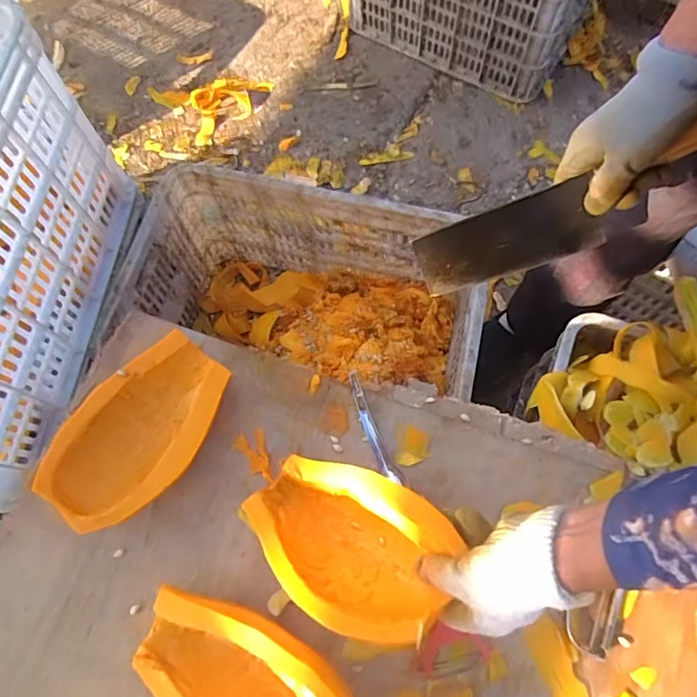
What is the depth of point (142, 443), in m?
0.497
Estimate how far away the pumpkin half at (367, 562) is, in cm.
46.2
